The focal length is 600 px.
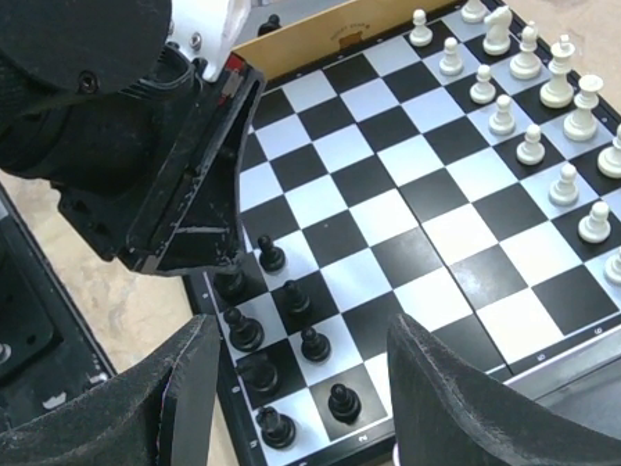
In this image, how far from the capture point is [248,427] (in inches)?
11.93

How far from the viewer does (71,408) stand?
8.8cm

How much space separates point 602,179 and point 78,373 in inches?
12.86

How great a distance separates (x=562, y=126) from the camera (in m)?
0.37

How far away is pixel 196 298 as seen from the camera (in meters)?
0.35

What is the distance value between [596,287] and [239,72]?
20.9 centimetres

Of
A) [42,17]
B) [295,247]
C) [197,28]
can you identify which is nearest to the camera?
[42,17]

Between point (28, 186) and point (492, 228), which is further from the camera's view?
point (28, 186)

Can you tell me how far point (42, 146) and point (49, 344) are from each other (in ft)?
0.67

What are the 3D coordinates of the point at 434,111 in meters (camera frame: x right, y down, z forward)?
(0.081, -0.079, 0.398)

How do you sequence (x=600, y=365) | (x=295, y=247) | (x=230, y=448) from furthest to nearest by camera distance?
(x=295, y=247) → (x=230, y=448) → (x=600, y=365)

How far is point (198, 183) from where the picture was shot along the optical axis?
23.5cm

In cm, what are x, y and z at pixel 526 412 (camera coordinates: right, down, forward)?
(3.1, 2.5, 8.4)

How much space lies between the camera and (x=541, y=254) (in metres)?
0.32

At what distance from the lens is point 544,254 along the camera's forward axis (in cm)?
32.4

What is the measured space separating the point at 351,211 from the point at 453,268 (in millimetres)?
72

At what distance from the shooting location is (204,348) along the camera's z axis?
125 mm

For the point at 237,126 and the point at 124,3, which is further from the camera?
the point at 237,126

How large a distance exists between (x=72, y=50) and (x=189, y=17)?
104 mm

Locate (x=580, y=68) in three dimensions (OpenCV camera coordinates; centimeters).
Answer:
(18.4, -11.2, 41.7)

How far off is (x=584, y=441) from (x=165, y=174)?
188mm

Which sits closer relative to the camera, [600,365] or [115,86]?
[115,86]

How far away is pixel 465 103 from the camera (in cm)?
39.7
